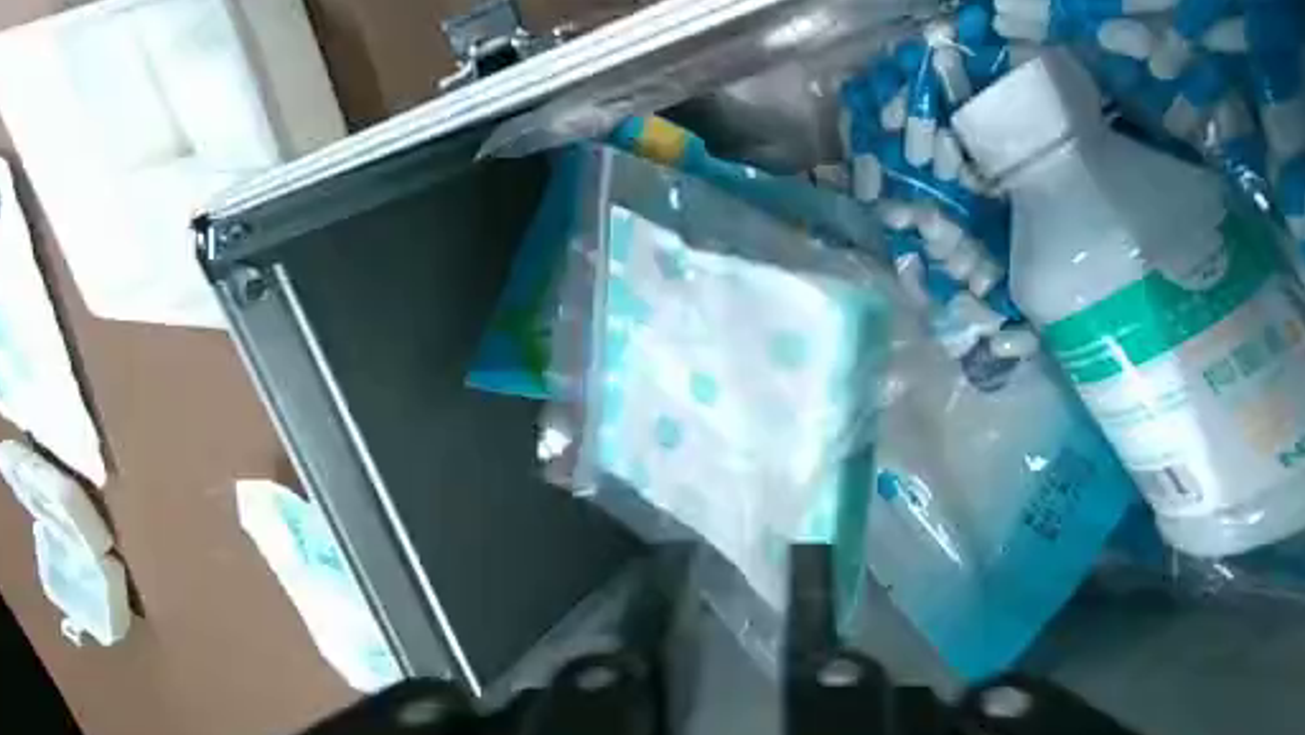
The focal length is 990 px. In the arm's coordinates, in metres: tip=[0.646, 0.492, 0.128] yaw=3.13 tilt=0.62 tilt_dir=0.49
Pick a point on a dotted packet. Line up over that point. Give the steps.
Dotted packet: pixel (708, 395)
Where the gripper would land: (872, 455)
Error right in the image ≈ -0.033 m
Error up in the image ≈ 0.007 m
Image right, in the arm's axes = (cos(yaw), sin(yaw)) = (cos(3.13), sin(3.13)) = (-1.000, 0.012)
Image up, in the arm's axes = (-sin(yaw), cos(yaw)) = (-0.012, -1.000)
Move = error right * image right + error up * image up = -0.033 * (-1.000, 0.012) + 0.007 * (-0.012, -1.000) = (0.033, -0.007) m
Target = tip + move = (0.646, 0.492) + (0.033, -0.007) = (0.679, 0.485) m
Length of the move = sqrt(0.033^2 + (-0.007)^2) = 0.034 m
Lined up to begin with (within 0.02 m)? 0.034 >= 0.02, so no
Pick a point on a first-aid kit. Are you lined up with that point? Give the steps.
First-aid kit: pixel (367, 395)
Where the gripper would land: (872, 455)
Error right in the image ≈ -0.133 m
Error up in the image ≈ -0.020 m (measured in the arm's xy plane; from this camera angle, the point appears above the landing spot)
Image right, in the arm's axes = (cos(yaw), sin(yaw)) = (cos(3.13), sin(3.13)) = (-1.000, 0.012)
Image up, in the arm's axes = (-sin(yaw), cos(yaw)) = (-0.012, -1.000)
Move = error right * image right + error up * image up = -0.133 * (-1.000, 0.012) + (-0.020) * (-0.012, -1.000) = (0.133, 0.018) m
Target = tip + move = (0.646, 0.492) + (0.133, 0.018) = (0.779, 0.510) m
Length of the move = sqrt(0.133^2 + 0.018^2) = 0.134 m
Lined up (within 0.02 m)? 0.134 >= 0.02, so no
